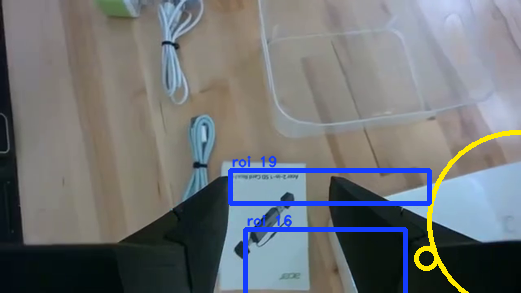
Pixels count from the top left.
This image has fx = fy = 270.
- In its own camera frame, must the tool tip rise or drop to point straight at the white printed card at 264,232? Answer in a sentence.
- I'd say down.
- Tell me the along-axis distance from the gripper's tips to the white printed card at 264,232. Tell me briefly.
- 11.1 cm more.
